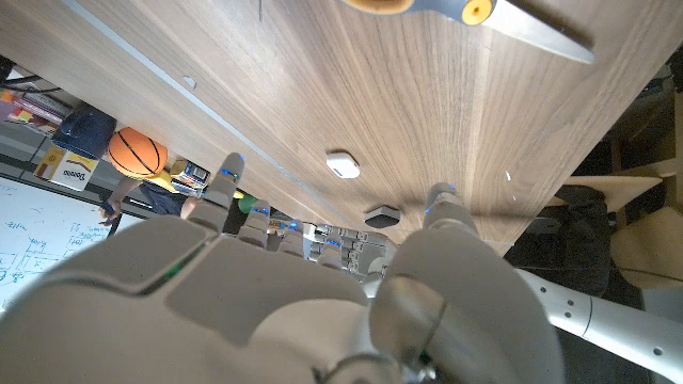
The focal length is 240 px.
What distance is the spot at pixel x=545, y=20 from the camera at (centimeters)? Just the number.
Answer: 15.6
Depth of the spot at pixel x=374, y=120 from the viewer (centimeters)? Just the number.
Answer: 28.8
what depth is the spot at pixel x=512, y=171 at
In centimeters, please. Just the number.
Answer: 31.8
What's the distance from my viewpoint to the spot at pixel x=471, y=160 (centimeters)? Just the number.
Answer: 31.8
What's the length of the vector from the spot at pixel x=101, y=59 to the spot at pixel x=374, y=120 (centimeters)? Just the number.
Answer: 35.5
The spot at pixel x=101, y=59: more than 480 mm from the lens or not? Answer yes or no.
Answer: no
